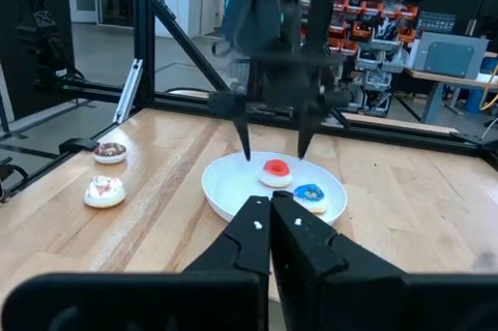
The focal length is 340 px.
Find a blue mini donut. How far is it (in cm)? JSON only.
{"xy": [309, 191], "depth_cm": 45.6}
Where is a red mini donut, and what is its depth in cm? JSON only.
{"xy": [276, 167], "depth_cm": 50.0}
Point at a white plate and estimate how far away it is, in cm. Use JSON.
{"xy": [230, 181], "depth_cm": 47.9}
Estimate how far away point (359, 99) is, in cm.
213.0
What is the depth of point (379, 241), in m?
0.398
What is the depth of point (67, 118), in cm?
290.2
